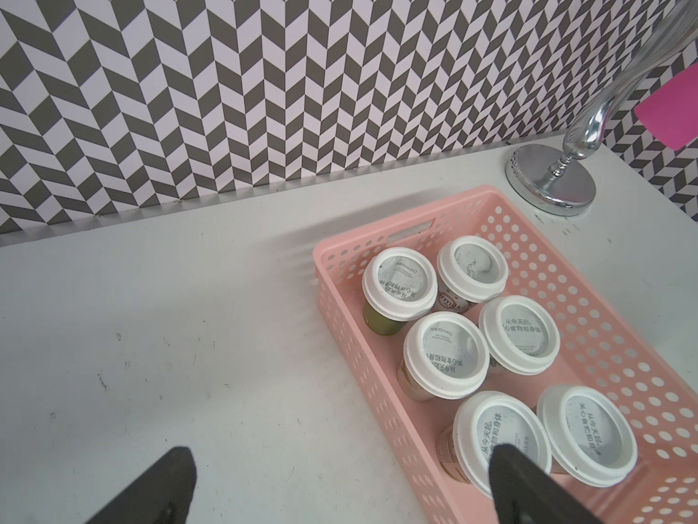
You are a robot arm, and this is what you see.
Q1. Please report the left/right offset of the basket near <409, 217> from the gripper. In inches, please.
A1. Probably 3.7 in to the right.

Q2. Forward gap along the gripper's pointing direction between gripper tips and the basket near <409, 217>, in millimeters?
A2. 262 mm forward.

